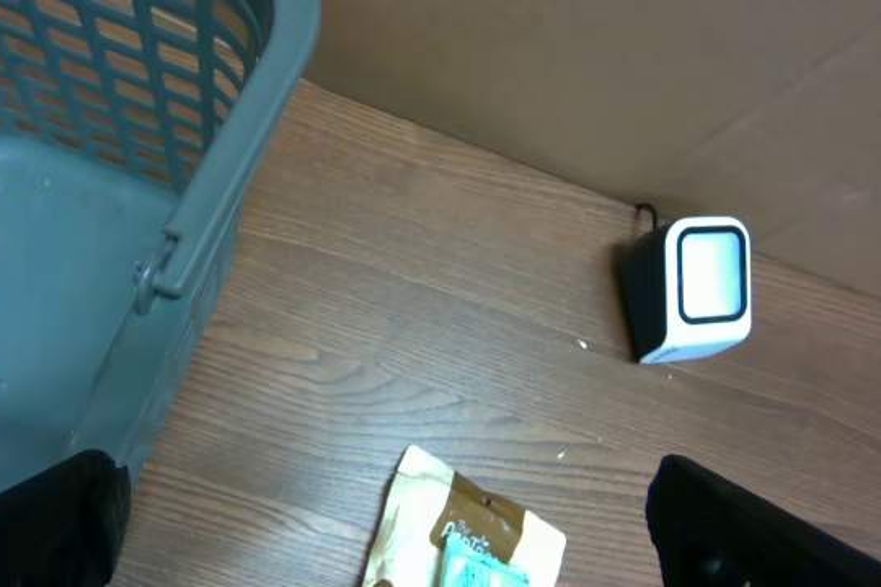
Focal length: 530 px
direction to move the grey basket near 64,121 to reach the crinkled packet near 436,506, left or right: right
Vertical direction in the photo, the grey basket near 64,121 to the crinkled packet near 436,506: down.
